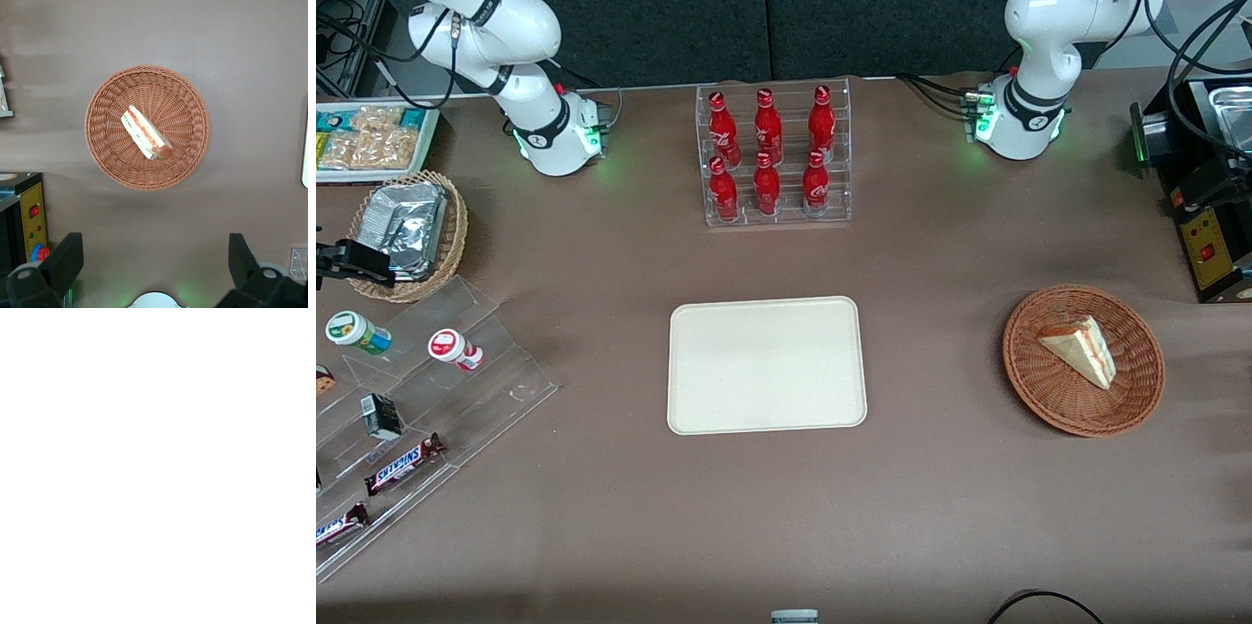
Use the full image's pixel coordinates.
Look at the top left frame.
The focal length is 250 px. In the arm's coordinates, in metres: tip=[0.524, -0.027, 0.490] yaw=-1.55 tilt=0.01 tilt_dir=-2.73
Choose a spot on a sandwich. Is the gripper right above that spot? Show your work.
Sandwich: pixel (147, 133)
Spot straight below the gripper: (169, 150)
Offset right in the image: about -0.047 m
Offset up in the image: about 0.037 m
Image right, in the arm's axes = (cos(yaw), sin(yaw)) = (cos(-1.55), sin(-1.55)) = (0.021, -1.000)
Image up, in the arm's axes = (-sin(yaw), cos(yaw)) = (1.000, 0.021)
Move = offset right * image right + offset up * image up = -0.047 * (0.021, -1.000) + 0.037 * (1.000, 0.021) = (0.036, 0.048) m
Goal = tip + move = (0.524, -0.027) + (0.036, 0.048) = (0.560, 0.021) m
Length of the move = sqrt(0.036^2 + 0.048^2) = 0.060 m
Lined up (within 0.02 m)? 0.060 >= 0.02, so no
